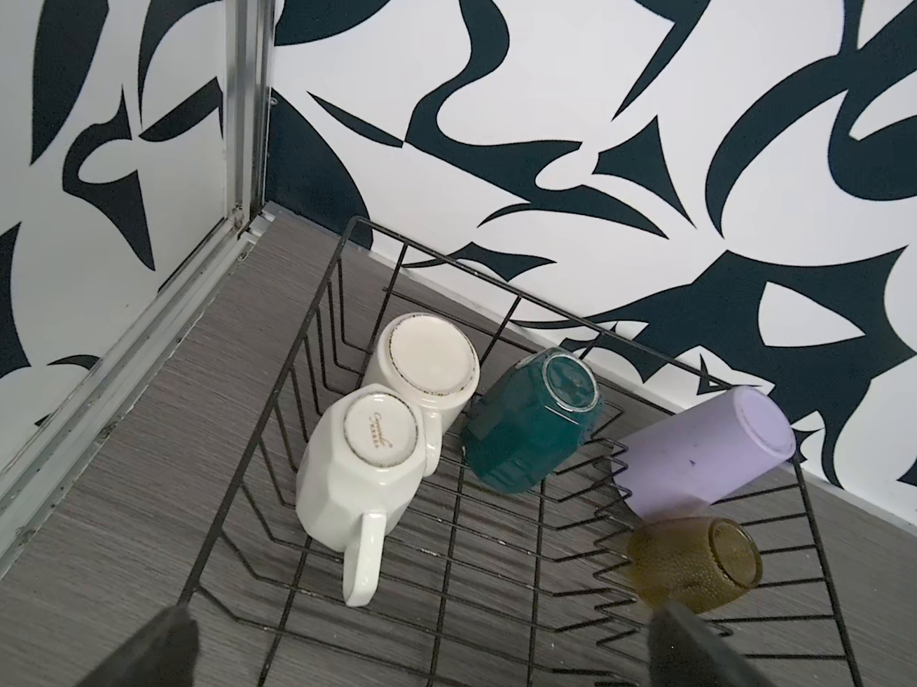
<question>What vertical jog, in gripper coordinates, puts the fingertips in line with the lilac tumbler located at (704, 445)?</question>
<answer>down by 13.5 cm</answer>
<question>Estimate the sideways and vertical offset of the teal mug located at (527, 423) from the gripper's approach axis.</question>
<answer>right by 8.3 cm, down by 9.9 cm</answer>
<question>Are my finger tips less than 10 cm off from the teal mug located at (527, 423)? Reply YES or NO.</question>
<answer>NO</answer>
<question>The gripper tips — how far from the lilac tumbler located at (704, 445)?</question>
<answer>37.1 cm</answer>
